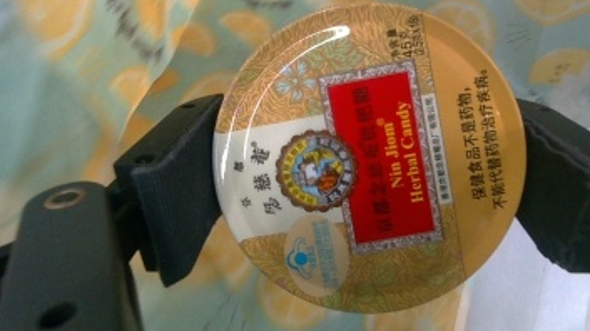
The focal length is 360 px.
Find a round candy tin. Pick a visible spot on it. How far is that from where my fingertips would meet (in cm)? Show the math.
Where the fingertips would meet: pixel (351, 136), depth ≈ 10.8 cm
Round candy tin: pixel (371, 146), depth ≈ 7.4 cm
Ahead = object depth - fingertip depth = 7.4 - 10.8 = -3.4 cm
Right of the fingertips ≈ 0.3 cm
Down from the fingertips ≈ 0.3 cm
Distance = sqrt(ahead^2 + right^2 + down^2) = sqrt((-3.4)^2 + 0.3^2 + 0.3^2) = 3.4 cm
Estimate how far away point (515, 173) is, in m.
0.076
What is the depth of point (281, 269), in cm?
7.8
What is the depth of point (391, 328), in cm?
16.1
